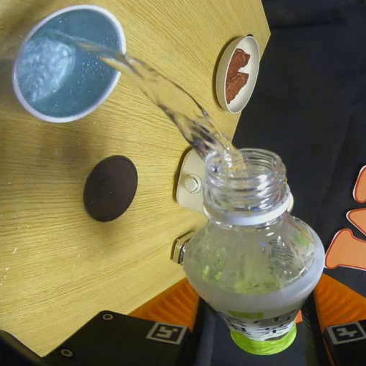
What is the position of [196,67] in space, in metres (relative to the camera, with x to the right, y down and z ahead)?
(0.010, -0.243, 0.388)

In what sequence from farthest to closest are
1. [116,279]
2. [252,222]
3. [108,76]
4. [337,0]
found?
[337,0]
[116,279]
[108,76]
[252,222]

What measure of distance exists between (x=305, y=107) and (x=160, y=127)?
46.3 cm

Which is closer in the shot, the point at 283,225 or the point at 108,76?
the point at 283,225

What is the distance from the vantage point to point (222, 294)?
0.088 metres

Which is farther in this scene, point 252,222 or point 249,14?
point 249,14

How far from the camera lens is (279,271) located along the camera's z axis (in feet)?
0.268

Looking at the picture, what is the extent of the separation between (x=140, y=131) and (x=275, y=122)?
1.466 ft

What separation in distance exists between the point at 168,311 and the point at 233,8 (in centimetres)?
57.0

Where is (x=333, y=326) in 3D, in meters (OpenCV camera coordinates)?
(0.052, 0.069, 0.062)

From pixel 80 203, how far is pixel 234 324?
0.246m

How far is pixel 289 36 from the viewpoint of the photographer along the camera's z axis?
0.602 metres

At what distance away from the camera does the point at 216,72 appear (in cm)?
44.6

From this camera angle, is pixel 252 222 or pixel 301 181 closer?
pixel 252 222

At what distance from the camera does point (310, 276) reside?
8.2 cm

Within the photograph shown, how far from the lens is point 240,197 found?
0.078 meters

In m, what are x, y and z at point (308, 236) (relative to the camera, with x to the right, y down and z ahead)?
(0.053, 0.028, 0.089)

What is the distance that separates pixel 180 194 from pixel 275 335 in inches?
13.44

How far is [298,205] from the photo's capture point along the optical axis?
0.589 metres

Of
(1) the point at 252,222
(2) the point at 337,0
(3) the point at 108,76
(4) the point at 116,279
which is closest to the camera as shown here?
(1) the point at 252,222

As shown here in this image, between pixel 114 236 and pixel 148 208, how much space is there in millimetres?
94

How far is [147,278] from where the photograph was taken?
0.503 meters

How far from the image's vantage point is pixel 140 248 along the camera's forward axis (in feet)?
1.456
